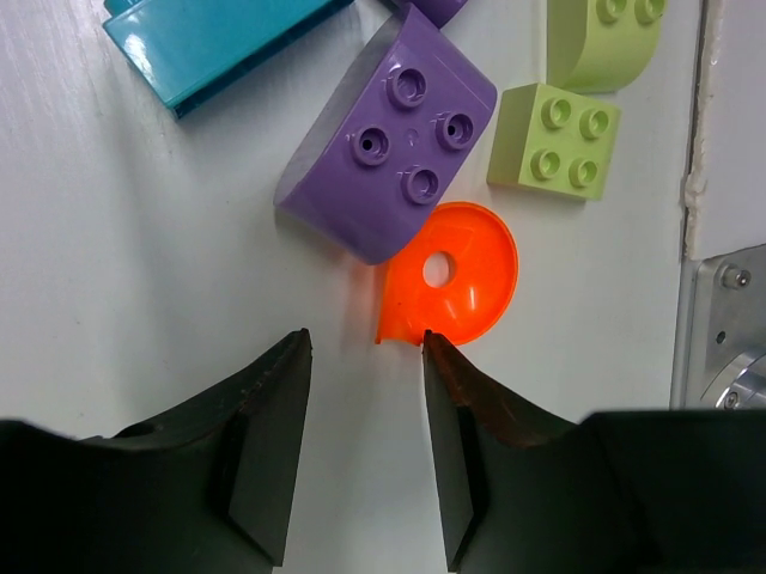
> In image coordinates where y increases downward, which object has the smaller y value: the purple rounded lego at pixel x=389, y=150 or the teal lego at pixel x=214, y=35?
The teal lego
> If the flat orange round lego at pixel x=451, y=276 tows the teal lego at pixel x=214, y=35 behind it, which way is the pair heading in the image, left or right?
Right
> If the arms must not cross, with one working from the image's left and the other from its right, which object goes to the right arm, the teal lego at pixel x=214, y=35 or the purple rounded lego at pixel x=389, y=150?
The purple rounded lego
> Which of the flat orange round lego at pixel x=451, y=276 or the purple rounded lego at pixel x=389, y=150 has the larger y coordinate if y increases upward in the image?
The purple rounded lego
